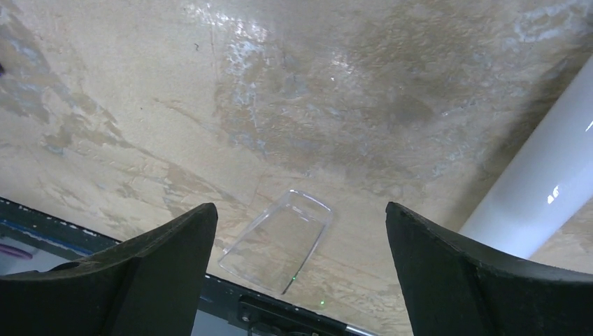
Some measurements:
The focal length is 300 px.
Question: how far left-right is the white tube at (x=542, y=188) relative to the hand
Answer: Right 107 mm

